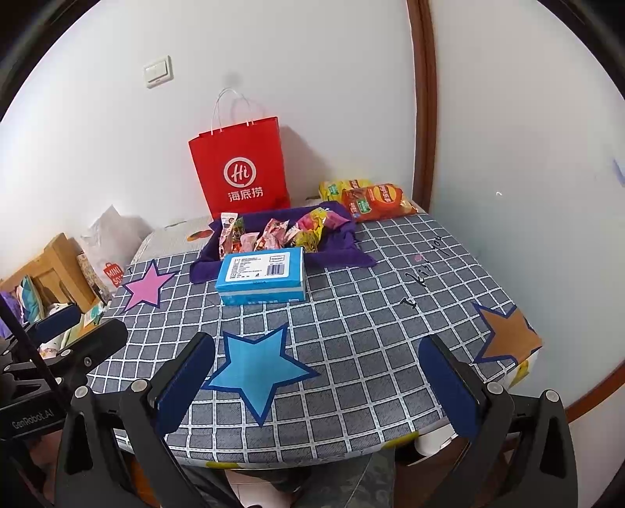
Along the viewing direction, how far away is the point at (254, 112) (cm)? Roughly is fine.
~57 cm
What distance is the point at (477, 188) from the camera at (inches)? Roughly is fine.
~21 in
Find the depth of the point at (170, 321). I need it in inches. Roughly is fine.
~16 in
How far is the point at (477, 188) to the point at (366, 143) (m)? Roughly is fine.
~0.37 m
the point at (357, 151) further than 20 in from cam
yes
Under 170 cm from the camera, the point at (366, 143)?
yes
